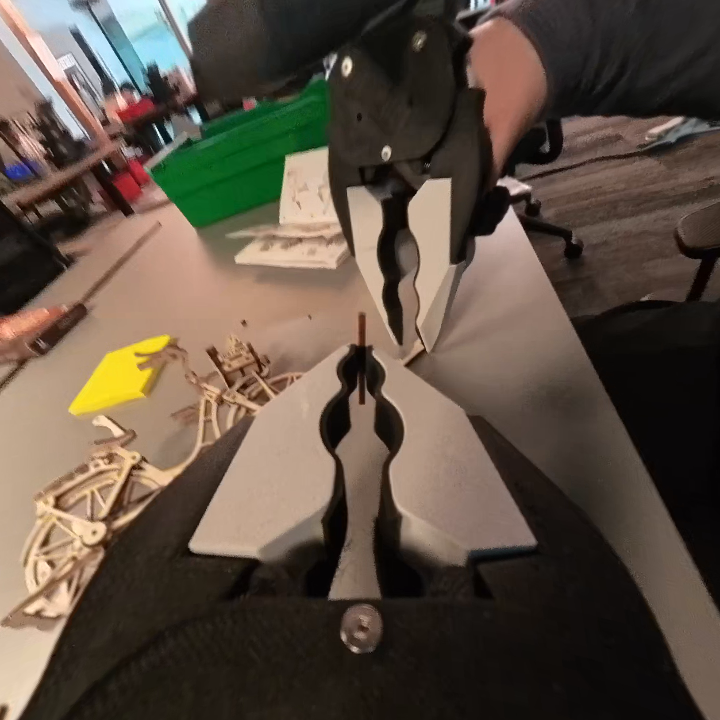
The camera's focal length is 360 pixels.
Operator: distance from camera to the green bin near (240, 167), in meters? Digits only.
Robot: 0.559
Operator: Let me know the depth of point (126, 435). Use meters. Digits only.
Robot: 0.218
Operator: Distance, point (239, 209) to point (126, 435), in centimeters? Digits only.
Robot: 48.9
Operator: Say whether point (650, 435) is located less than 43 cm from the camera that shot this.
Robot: Yes.
